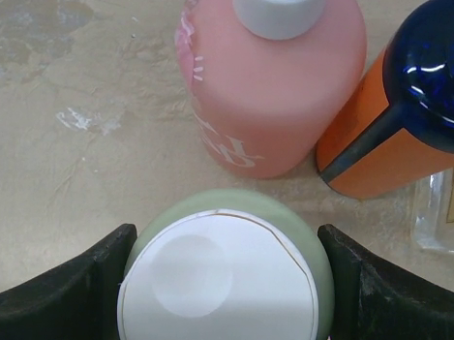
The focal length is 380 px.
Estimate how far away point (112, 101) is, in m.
0.262
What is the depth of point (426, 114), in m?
0.121
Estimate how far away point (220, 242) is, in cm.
9.6
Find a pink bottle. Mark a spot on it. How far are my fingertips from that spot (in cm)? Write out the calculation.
Where the fingertips would meet: at (229, 233), depth ≈ 15.0 cm
Pink bottle: at (271, 30), depth ≈ 12.0 cm
Forward = object depth − fingertip depth = 12.0 − 15.0 = -3.0 cm
Right of the fingertips ≈ 1.4 cm
Down from the fingertips ≈ -6.7 cm
Distance = √(forward² + right² + down²) = √((-3.0)² + 1.4² + (-6.7)²) = 7.5 cm
